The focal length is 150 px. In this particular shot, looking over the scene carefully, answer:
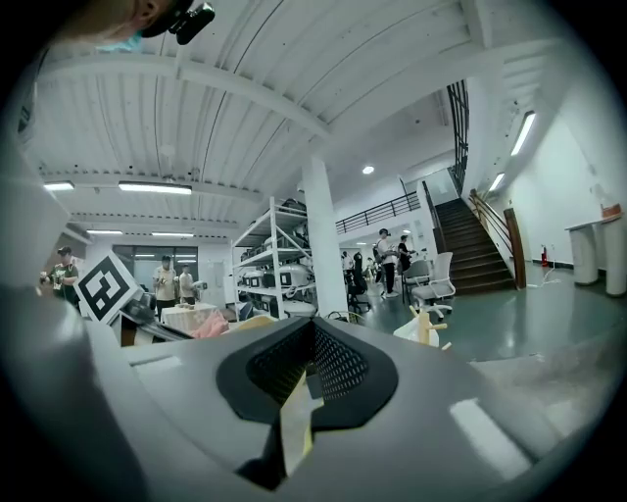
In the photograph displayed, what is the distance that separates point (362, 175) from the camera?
6446 mm

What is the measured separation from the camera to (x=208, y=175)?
78.88 inches

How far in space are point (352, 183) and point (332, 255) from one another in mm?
6336

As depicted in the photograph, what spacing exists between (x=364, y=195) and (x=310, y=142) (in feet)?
20.070

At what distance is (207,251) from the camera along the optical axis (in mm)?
4655

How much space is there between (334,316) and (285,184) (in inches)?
81.43

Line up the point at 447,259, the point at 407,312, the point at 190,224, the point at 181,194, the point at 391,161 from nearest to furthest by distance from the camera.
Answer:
the point at 447,259 → the point at 407,312 → the point at 181,194 → the point at 190,224 → the point at 391,161

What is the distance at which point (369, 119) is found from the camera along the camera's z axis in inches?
46.86

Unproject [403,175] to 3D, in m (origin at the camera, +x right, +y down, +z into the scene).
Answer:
(4.305, -3.489, 6.130)

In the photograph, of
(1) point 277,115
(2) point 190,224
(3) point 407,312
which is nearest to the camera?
(1) point 277,115

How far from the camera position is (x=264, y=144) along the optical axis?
66.66 inches

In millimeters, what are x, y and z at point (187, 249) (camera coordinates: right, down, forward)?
(-4529, 89, 4356)

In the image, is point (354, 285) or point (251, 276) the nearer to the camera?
point (251, 276)

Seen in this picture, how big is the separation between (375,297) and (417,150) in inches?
235.59

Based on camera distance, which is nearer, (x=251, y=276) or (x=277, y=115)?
(x=277, y=115)

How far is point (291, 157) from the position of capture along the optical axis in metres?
2.013

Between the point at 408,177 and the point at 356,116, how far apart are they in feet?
21.134

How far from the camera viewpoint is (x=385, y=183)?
6399 millimetres

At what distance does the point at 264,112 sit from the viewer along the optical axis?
1.227m

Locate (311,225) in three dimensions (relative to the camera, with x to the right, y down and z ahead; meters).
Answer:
(-0.036, -0.244, 1.696)

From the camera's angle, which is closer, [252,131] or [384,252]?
[252,131]

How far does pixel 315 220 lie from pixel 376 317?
1.788 m

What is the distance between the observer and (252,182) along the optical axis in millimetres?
2486
